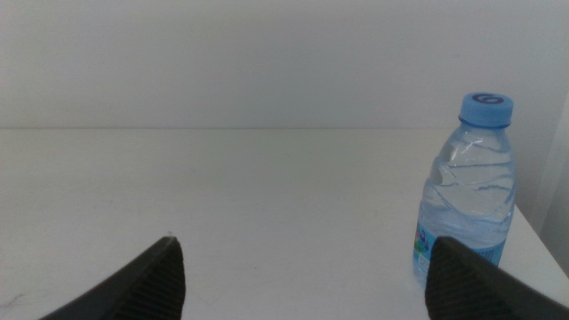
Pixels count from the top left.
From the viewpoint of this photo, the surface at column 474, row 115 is 26 centimetres away.
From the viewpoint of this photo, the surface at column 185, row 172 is 51 centimetres away.
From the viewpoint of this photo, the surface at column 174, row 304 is 11 centimetres away.
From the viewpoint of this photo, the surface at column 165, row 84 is 63 centimetres away.
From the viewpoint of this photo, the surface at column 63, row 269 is 36 centimetres away.
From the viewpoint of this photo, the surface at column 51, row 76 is 63 centimetres away.
